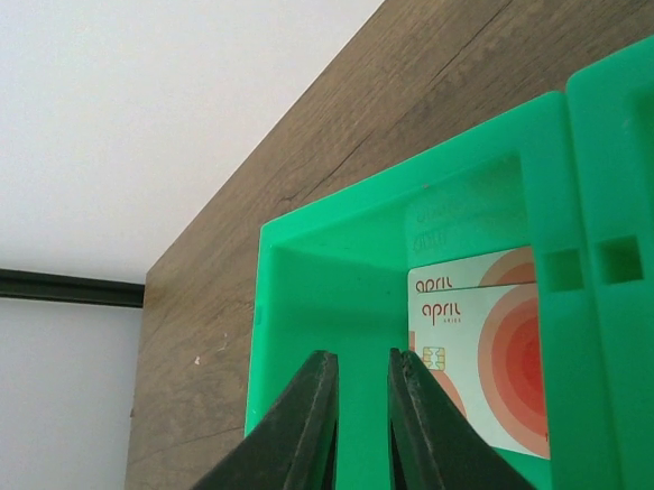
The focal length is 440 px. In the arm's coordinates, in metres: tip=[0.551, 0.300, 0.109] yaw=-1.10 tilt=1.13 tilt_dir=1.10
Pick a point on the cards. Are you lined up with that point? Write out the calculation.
Cards: at (494, 344)
Going straight down, the gripper lands at: (550, 384)
Offset right in the image ≈ -0.019 m
Offset up in the image ≈ 0.014 m
Image right, in the arm's axes = (cos(yaw), sin(yaw)) = (cos(-1.10), sin(-1.10)) = (0.454, -0.891)
Image up, in the arm's axes = (-sin(yaw), cos(yaw)) = (0.891, 0.454)
Move = offset right × image right + offset up × image up = -0.019 × (0.454, -0.891) + 0.014 × (0.891, 0.454) = (0.004, 0.023) m
Target = tip + move = (0.551, 0.300) + (0.004, 0.023) = (0.555, 0.323) m
Length of the move = √(0.004² + 0.023²) = 0.023 m
Lined up (within 0.02 m)? 0.023 ≥ 0.02, so no
